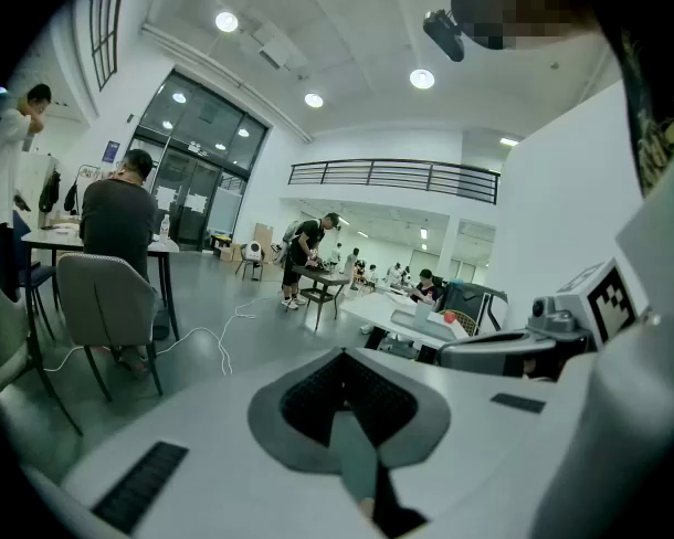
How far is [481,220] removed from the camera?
2569mm

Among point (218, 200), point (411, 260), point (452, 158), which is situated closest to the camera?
point (452, 158)

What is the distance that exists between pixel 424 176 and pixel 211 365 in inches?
187.03

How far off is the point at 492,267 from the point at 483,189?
5.863ft

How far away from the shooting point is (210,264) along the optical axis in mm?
3356

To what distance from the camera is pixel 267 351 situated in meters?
1.373

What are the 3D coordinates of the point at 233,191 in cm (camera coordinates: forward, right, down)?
(442.8, -321.9, -240.8)

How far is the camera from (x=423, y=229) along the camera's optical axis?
4.414 m

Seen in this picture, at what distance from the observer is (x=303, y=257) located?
2.381 m

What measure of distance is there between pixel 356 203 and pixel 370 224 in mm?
1737

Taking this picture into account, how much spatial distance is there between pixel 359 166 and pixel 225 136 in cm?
404.6

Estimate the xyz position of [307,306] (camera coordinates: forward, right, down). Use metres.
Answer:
(2.751, -0.493, 0.625)

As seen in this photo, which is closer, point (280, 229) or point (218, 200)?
point (218, 200)

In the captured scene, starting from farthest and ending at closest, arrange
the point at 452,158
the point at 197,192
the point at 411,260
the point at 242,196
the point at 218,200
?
the point at 411,260 > the point at 242,196 > the point at 218,200 > the point at 197,192 > the point at 452,158

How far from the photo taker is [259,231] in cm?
510.4

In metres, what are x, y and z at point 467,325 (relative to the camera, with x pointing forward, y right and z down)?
(1.457, 1.389, 0.603)

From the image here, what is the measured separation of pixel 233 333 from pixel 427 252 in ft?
20.207

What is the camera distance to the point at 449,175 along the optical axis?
9.963 ft

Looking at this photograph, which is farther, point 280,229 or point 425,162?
point 280,229

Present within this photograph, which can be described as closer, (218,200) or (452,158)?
(452,158)

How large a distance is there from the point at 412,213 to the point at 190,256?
560.1 centimetres

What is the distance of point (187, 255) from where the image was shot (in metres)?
3.364

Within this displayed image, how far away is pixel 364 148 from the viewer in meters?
4.248
